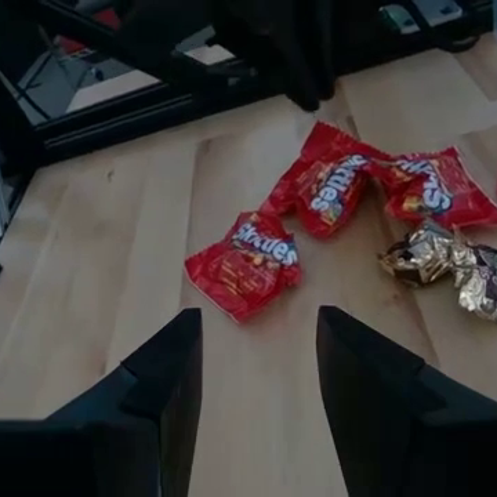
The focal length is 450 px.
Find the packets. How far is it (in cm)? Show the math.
Pixel: (245, 256)
Edges: (208, 299), (288, 232)
Size in the image = sqrt((288 - 208)^2 + (299 - 232)^2) = 104 px
Real size: about 6.5 cm
Depth = focal length * real size / size in the image = 450 * 6.5 / 104 = 28.1 cm
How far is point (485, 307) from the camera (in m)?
0.205
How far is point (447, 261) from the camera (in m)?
0.230
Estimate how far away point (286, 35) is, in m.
0.251
